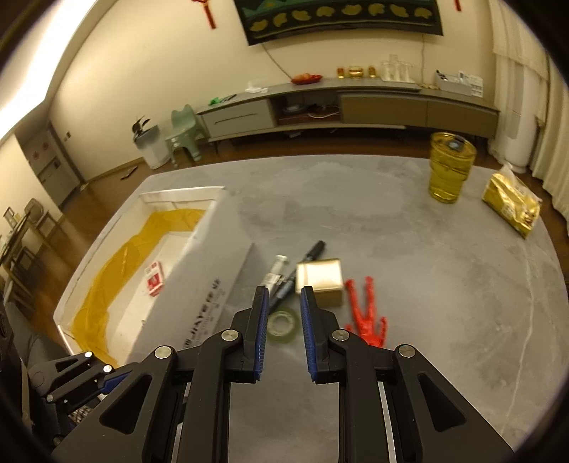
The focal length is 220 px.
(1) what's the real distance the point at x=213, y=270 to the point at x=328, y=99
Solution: roughly 1.67 metres
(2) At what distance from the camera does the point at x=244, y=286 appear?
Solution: roughly 0.32 metres
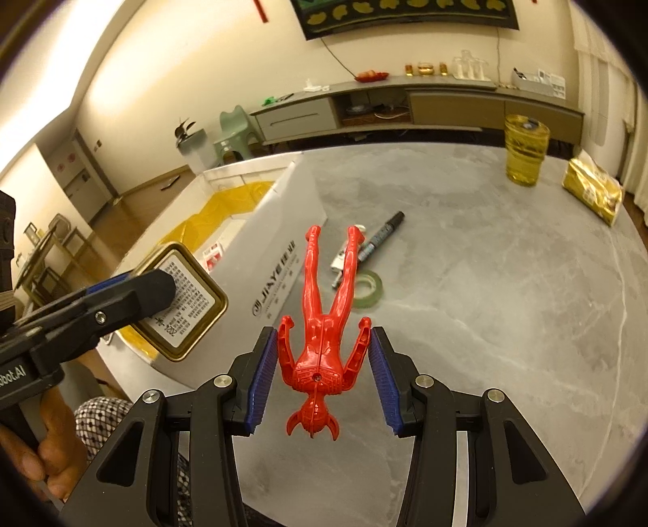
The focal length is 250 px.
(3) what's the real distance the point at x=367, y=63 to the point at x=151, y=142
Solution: roughly 2.88 metres
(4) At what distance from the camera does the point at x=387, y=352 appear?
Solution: roughly 0.10 metres
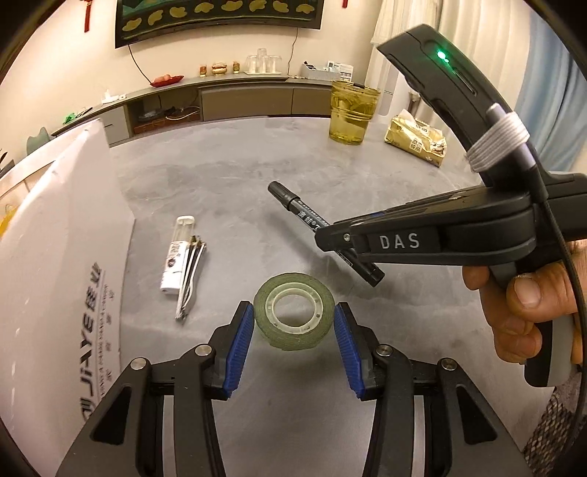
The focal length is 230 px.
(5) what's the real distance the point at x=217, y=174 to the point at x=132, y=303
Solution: roughly 0.19 metres
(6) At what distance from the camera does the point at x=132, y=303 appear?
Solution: roughly 0.15 metres
